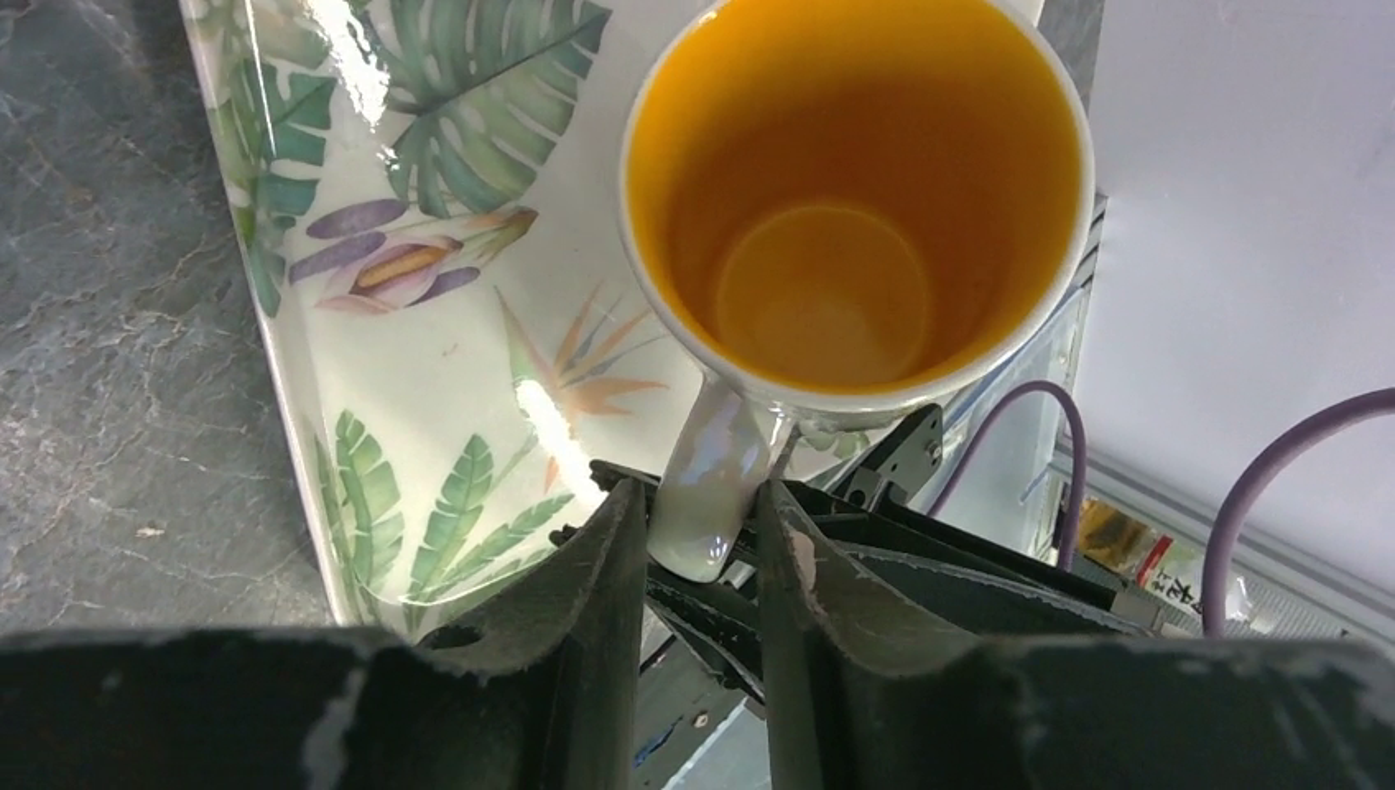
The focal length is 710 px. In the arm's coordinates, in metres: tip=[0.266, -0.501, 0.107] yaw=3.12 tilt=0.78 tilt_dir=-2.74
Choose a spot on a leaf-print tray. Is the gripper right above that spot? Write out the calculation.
Leaf-print tray: pixel (481, 366)
Going straight down, the gripper lands at: (490, 334)
Offset right in the image ≈ -0.005 m
Offset up in the image ≈ -0.008 m
Image right, in the arm's axes = (cos(yaw), sin(yaw)) = (cos(3.12), sin(3.12)) = (-1.000, 0.022)
Image up, in the arm's axes = (-sin(yaw), cos(yaw)) = (-0.022, -1.000)
Move = offset right · image right + offset up · image up = -0.005 · (-1.000, 0.022) + (-0.008) · (-0.022, -1.000) = (0.005, 0.008) m
Goal = tip + move = (0.266, -0.501) + (0.005, 0.008) = (0.271, -0.493) m
Distance to move = √(0.005² + 0.008²) = 0.009 m
Lined up (within 0.02 m)? 0.009 < 0.02, so yes
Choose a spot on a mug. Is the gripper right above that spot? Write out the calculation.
Mug: pixel (859, 160)
Going straight down, the gripper lands at: (490, 334)
Offset right in the image ≈ 0.043 m
Offset up in the image ≈ 0.060 m
Image right, in the arm's axes = (cos(yaw), sin(yaw)) = (cos(3.12), sin(3.12)) = (-1.000, 0.022)
Image up, in the arm's axes = (-sin(yaw), cos(yaw)) = (-0.022, -1.000)
Move = offset right · image right + offset up · image up = 0.043 · (-1.000, 0.022) + 0.060 · (-0.022, -1.000) = (-0.044, -0.059) m
Goal = tip + move = (0.266, -0.501) + (-0.044, -0.059) = (0.222, -0.560) m
Distance to move = √((-0.044)² + (-0.059)²) = 0.074 m
Lined up (within 0.02 m)? 0.074 ≥ 0.02, so no
